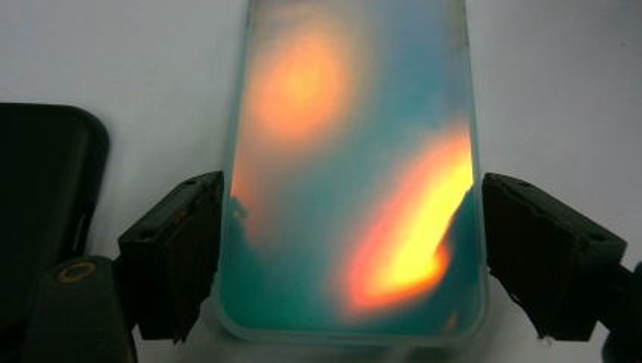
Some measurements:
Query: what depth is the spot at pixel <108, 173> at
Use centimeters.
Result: 10.5 cm
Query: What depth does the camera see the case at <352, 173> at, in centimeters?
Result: 9.2 cm
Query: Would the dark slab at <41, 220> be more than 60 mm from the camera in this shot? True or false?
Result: true
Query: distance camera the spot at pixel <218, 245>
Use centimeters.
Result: 8.7 cm
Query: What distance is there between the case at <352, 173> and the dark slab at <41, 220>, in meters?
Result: 0.089 m
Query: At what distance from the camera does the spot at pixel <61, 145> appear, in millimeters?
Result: 98 mm
